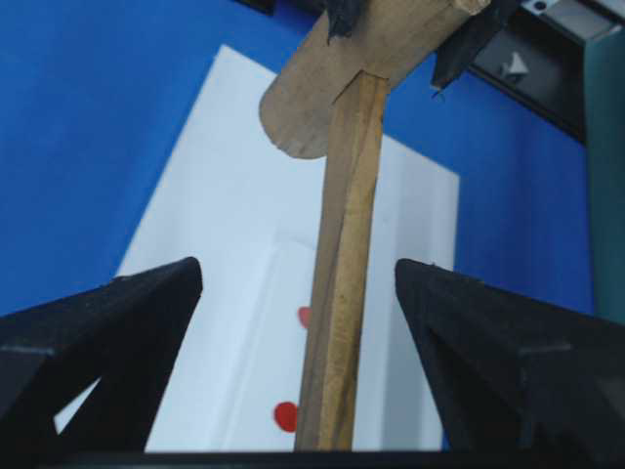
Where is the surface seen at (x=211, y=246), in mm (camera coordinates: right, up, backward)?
(-58, -2, -383)

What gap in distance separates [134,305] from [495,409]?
6.9 cm

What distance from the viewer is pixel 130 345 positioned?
0.368ft

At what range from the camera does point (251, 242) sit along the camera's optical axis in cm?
39.7

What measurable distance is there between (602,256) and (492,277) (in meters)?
0.12

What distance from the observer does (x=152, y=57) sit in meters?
0.43

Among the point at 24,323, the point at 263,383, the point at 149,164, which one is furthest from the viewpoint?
the point at 149,164

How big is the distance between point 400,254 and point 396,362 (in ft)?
0.27

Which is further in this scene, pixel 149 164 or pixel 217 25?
pixel 217 25

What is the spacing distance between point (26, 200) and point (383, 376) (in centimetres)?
23.3

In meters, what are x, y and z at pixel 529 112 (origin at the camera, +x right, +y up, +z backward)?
(0.214, 0.126, -0.613)

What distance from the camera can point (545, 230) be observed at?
1.779 ft

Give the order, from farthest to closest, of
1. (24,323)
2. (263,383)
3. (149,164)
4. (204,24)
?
(204,24) > (149,164) > (263,383) > (24,323)

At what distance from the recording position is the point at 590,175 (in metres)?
0.59

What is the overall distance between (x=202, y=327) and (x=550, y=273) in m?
0.31

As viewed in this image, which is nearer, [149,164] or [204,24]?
[149,164]

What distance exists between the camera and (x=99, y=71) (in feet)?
1.33

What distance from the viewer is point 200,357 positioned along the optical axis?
0.35m

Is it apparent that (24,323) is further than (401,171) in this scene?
No

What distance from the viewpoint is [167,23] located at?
450mm

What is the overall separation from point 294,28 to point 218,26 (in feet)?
0.23

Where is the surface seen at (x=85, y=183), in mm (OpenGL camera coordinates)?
(-129, 35, -367)

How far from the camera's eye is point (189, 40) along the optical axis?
453 millimetres
